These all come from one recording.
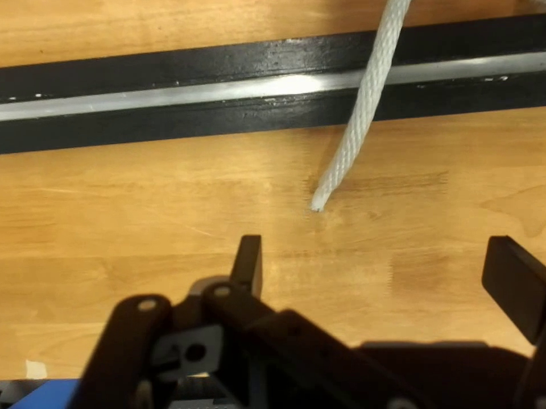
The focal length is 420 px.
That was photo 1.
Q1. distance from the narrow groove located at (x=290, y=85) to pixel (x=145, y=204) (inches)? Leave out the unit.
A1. 7.6

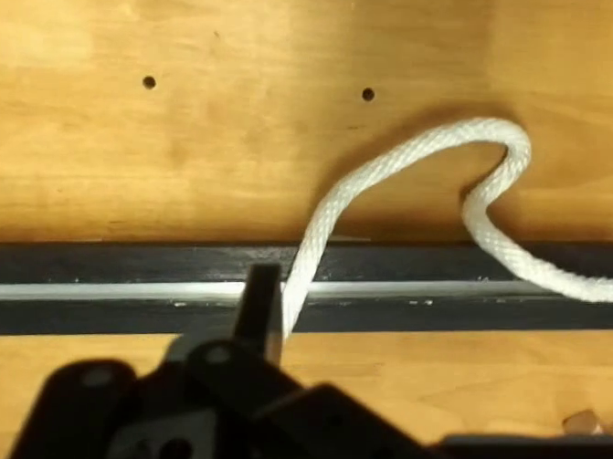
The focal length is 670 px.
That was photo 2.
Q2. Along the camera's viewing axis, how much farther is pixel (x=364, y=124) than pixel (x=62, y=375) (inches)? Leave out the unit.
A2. 15.2

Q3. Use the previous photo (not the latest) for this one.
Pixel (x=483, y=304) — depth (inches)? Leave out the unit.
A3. 16.3

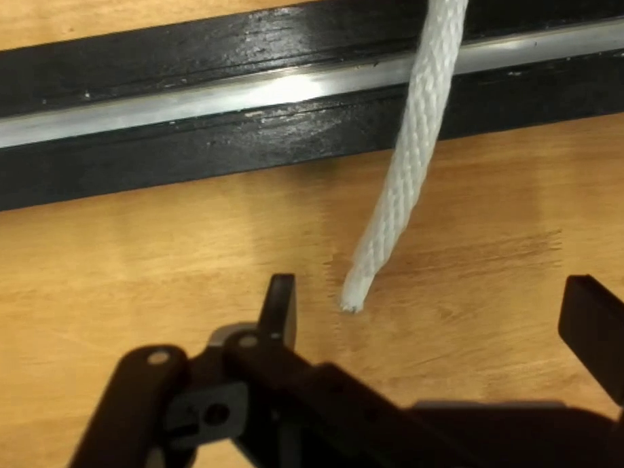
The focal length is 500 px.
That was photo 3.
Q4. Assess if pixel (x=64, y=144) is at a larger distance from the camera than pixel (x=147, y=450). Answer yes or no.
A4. yes

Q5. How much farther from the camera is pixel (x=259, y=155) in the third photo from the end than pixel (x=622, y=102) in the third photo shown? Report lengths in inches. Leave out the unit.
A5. 7.1

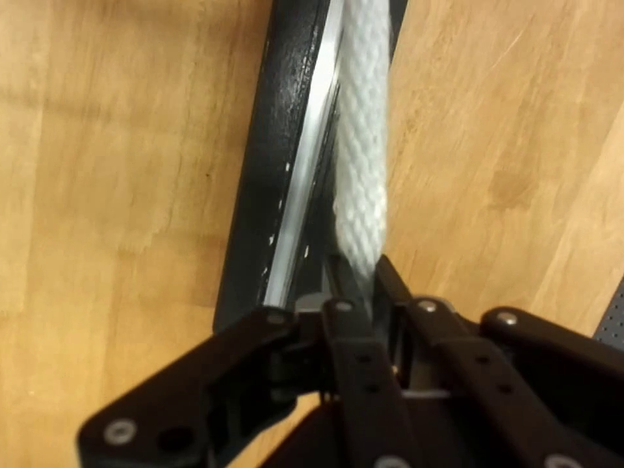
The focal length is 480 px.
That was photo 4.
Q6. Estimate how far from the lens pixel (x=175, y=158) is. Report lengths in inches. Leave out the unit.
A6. 12.0

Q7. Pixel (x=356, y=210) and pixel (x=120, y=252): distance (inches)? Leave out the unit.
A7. 8.3

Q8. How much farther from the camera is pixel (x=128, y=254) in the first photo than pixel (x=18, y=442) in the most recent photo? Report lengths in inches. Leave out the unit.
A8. 3.6

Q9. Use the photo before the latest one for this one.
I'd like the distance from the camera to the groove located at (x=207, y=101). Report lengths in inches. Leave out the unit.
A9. 8.8

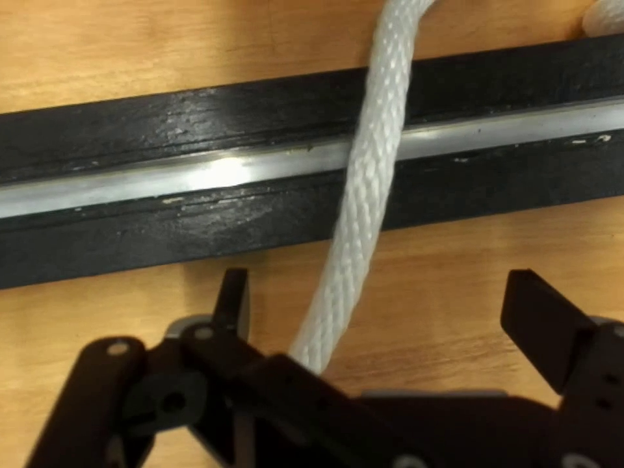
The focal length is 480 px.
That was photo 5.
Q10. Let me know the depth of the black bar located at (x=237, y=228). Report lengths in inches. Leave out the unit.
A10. 7.3

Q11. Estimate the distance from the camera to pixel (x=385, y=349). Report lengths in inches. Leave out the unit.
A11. 9.6

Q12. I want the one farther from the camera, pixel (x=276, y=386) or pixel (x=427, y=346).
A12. pixel (x=427, y=346)

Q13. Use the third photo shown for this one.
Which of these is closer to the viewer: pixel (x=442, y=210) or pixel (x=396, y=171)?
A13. pixel (x=396, y=171)

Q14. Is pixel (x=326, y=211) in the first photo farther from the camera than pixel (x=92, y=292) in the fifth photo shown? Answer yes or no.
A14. yes

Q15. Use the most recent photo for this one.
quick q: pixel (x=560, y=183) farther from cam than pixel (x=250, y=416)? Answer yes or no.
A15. yes

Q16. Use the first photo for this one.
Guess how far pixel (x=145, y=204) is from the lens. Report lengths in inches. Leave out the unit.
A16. 16.6

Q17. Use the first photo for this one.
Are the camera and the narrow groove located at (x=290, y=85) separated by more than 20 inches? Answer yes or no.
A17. no

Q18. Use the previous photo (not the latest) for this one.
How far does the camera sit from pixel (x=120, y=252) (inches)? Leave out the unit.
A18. 12.5

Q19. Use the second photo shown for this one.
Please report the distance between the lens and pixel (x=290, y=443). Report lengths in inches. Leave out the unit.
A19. 3.5

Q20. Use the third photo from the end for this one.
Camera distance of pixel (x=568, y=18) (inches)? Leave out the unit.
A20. 8.5

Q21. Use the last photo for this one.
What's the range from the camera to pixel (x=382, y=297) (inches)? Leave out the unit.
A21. 9.6

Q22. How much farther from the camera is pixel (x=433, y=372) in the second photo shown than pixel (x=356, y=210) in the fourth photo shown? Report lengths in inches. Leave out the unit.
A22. 15.6

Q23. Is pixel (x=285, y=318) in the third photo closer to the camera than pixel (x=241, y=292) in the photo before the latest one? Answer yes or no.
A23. yes

